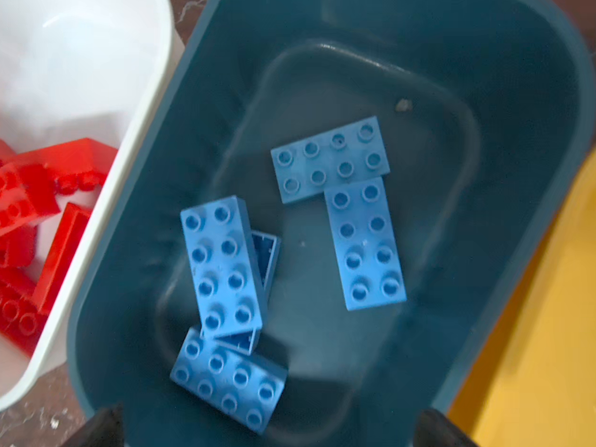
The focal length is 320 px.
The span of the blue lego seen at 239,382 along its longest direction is 63 millimetres.
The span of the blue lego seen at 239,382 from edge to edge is 32 millimetres.
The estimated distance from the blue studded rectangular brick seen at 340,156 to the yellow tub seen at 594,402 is 181 millimetres.
